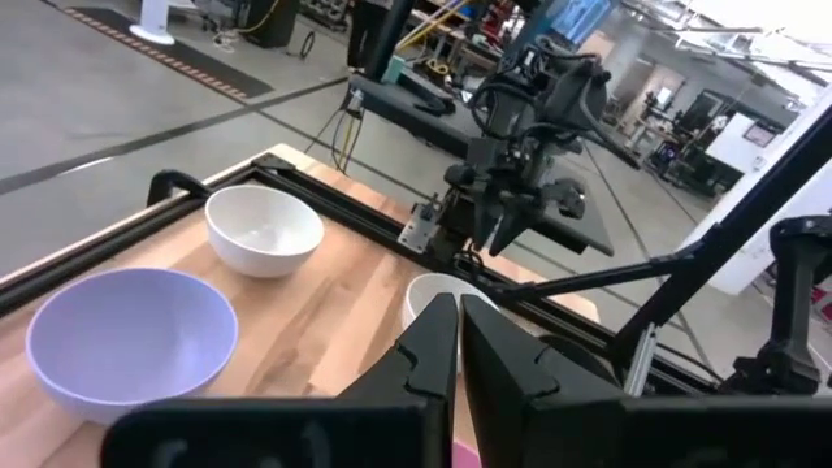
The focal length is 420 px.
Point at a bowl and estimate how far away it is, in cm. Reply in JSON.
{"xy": [264, 225], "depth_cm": 64.0}
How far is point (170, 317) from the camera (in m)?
0.423
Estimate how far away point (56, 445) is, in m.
0.328
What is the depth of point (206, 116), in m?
2.779
